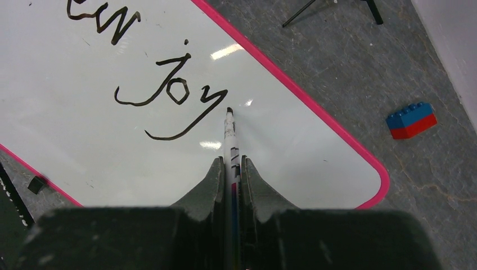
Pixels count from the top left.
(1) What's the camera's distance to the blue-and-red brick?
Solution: 39.5 centimetres
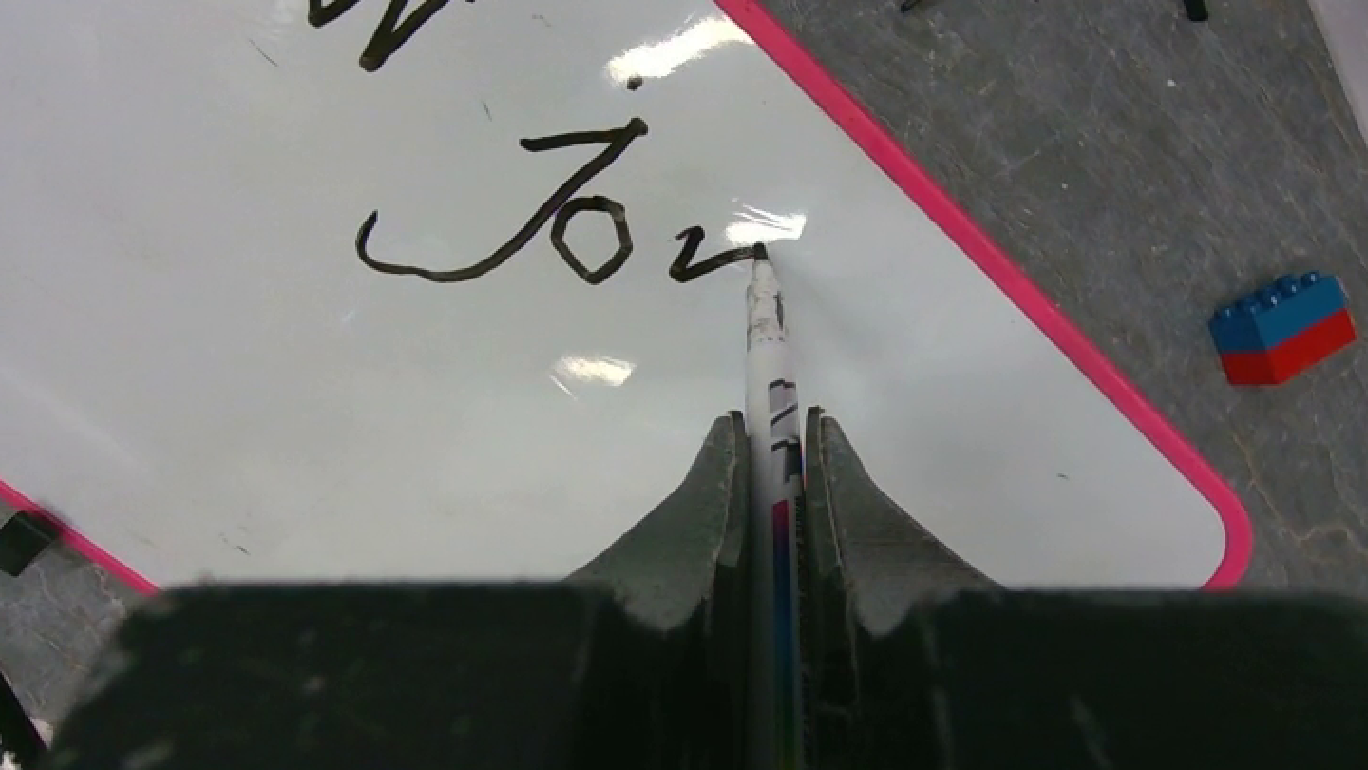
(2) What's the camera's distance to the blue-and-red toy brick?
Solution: 43.2 centimetres
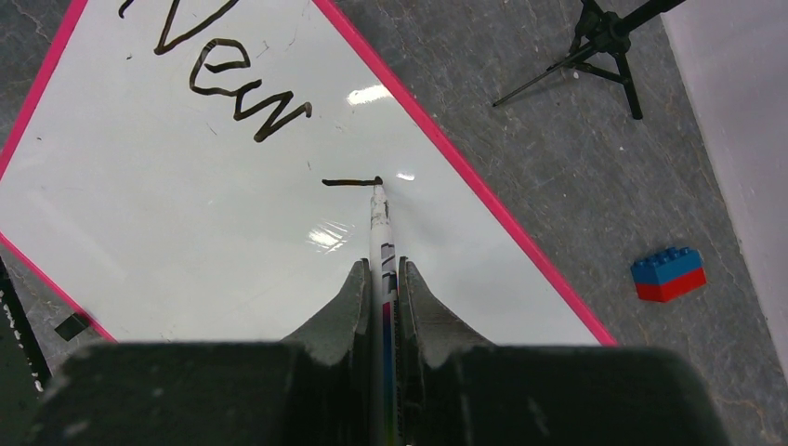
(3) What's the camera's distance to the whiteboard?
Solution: 23.0 centimetres
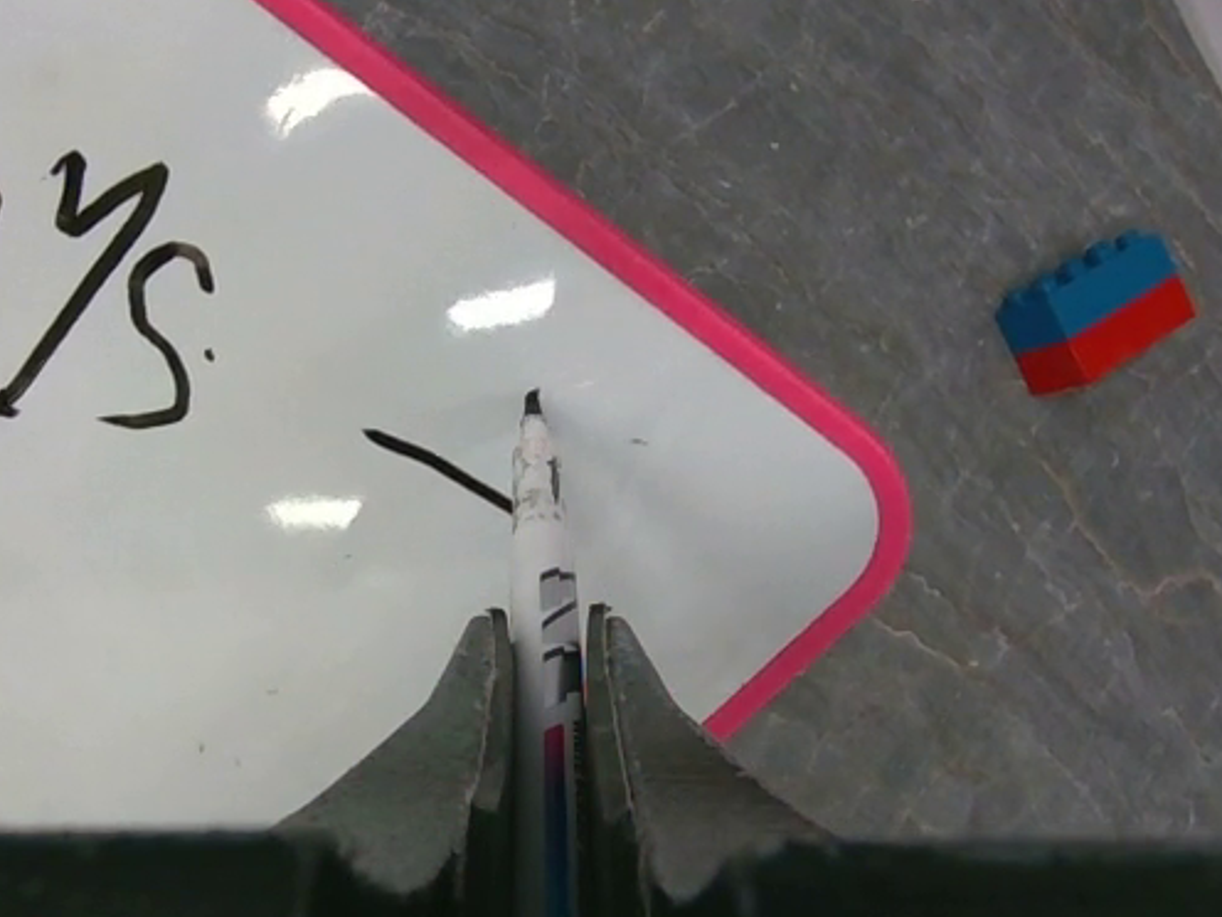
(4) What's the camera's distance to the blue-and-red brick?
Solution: 41.6 centimetres
